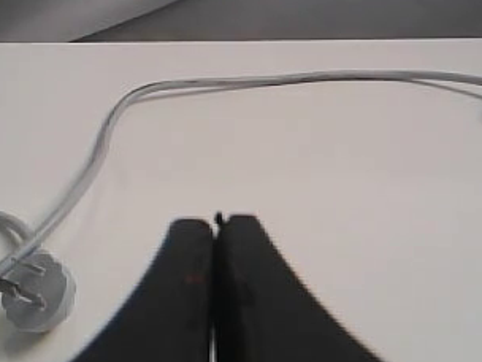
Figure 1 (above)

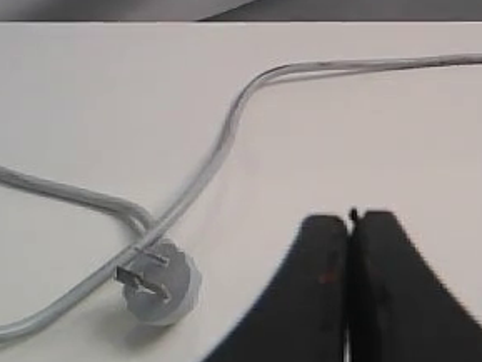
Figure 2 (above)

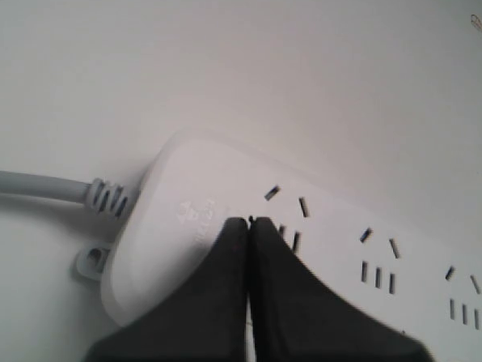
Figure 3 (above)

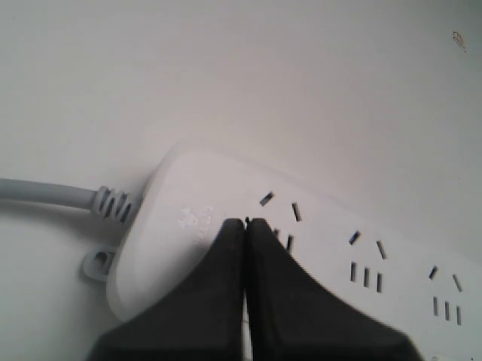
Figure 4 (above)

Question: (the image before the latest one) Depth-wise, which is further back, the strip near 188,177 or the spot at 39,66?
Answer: the spot at 39,66

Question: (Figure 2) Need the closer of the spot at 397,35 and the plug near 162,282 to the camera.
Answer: the plug near 162,282

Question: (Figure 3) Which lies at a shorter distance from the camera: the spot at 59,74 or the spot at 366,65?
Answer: the spot at 59,74

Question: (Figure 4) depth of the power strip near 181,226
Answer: 131 mm

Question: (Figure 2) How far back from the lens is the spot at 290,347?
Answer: 81 mm

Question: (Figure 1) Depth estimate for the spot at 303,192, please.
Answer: 507 mm

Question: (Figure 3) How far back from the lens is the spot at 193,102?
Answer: 185 mm

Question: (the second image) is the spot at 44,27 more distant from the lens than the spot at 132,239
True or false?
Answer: true

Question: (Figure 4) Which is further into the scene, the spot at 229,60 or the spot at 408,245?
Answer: the spot at 229,60

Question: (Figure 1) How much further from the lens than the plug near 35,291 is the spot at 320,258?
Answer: 76 mm

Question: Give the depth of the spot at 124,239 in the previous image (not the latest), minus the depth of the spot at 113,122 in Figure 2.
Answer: -447 mm

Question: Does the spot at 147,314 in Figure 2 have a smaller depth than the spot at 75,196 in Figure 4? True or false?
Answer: false

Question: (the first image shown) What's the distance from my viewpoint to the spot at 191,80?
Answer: 631 mm

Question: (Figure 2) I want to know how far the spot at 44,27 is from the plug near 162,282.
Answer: 397 mm

